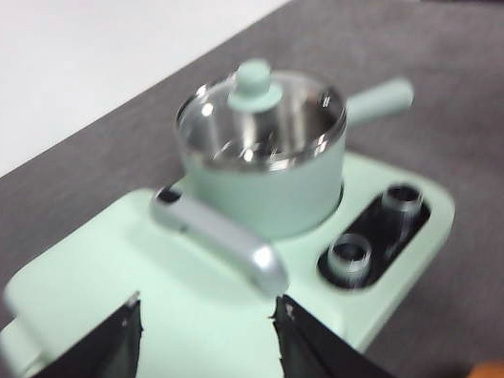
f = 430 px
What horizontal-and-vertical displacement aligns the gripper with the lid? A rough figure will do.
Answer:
49 millimeters to the right and 8 millimeters up
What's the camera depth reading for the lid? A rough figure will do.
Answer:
391 millimeters
